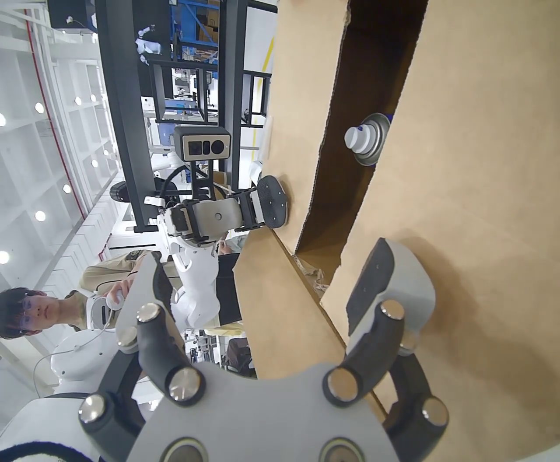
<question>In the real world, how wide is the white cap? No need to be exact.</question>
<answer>The white cap: about 1 inch.</answer>
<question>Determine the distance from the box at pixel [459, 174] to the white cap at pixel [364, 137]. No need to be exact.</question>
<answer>It's about 4 inches.</answer>
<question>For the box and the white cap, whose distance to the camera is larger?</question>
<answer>It's the white cap.</answer>
